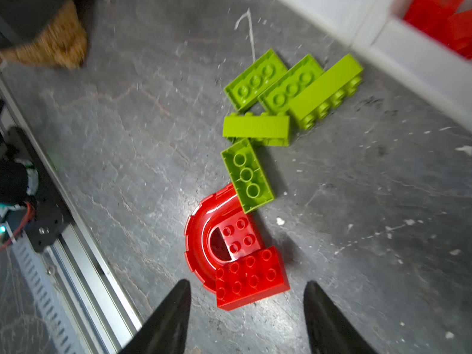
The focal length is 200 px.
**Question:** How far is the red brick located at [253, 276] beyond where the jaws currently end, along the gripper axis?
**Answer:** around 55 mm

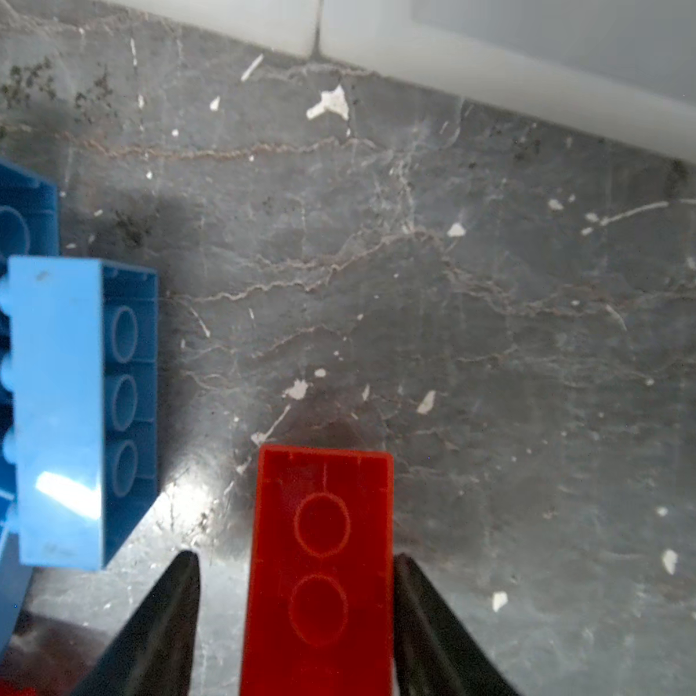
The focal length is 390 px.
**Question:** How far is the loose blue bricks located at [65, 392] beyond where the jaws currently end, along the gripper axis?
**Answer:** around 9 mm

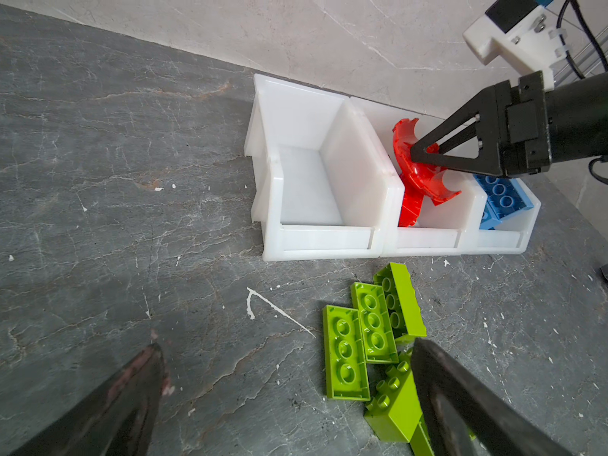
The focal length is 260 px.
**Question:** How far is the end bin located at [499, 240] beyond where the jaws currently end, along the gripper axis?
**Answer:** around 208 mm

